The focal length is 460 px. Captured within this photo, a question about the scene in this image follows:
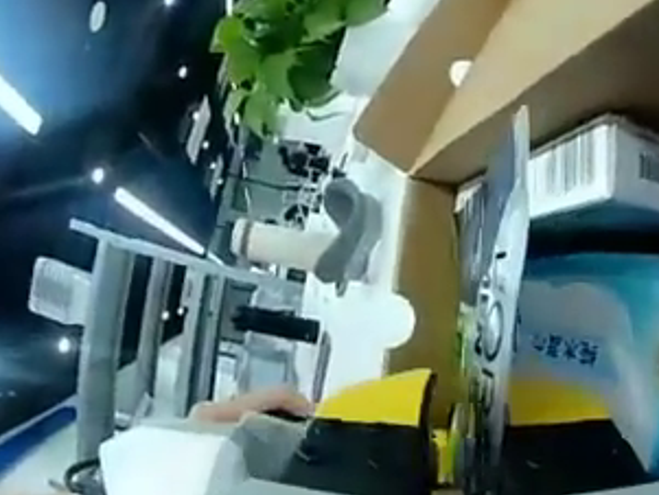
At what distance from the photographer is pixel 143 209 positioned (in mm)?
4268

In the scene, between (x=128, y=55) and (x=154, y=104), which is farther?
(x=154, y=104)

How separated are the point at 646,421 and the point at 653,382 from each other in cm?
1.1

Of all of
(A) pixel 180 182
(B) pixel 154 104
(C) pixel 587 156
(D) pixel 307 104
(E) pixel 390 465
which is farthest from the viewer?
(A) pixel 180 182

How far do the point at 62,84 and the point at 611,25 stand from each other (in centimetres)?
336.8

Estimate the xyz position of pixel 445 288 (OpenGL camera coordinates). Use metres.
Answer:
(0.057, -0.021, -0.225)

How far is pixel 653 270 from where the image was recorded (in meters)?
0.108

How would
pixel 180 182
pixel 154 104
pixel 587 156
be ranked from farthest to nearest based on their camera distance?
1. pixel 180 182
2. pixel 154 104
3. pixel 587 156

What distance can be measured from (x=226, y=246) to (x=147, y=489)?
5.437 m

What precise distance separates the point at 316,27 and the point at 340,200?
0.289m

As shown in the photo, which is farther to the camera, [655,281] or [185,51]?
[185,51]

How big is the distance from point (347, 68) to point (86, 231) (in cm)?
193.7

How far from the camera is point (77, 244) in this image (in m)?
3.384

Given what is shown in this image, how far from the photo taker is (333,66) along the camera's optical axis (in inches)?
25.17

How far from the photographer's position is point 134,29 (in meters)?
3.261

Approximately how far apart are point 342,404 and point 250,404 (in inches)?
4.99

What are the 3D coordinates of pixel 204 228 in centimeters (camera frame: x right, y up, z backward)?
(-148.5, 17.5, -533.6)

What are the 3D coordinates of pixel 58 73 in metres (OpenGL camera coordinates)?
(-1.903, 1.014, -2.559)

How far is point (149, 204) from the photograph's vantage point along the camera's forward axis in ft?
14.657

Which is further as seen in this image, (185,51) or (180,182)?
(180,182)

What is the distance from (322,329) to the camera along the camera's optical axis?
1058 millimetres

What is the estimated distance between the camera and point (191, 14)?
403.8 centimetres

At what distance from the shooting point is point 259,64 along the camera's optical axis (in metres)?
0.626
